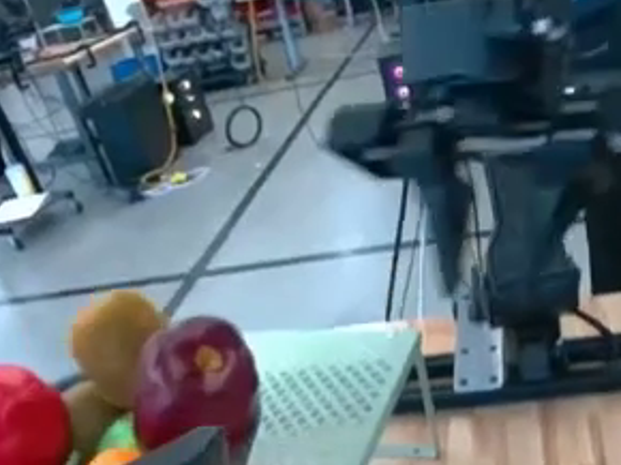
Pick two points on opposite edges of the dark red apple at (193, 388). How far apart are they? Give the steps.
True size ≈ 6.2 cm
Edge pixels: (138, 373), (257, 407)
Size in pixels = √((257 − 138)² + (407 − 373)²) = 124 px
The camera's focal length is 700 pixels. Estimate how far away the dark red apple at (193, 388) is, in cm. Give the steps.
Distance from the camera = focal length × true size ÷ size in pixels = 700 × 6.2 ÷ 124 = 35.0 cm
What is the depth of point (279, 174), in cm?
391.6
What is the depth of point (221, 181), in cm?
402.7
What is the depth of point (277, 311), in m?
2.649
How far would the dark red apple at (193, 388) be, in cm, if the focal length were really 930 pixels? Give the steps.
Distance from the camera = focal length × true size ÷ size in pixels = 930 × 6.2 ÷ 124 = 46.5 cm
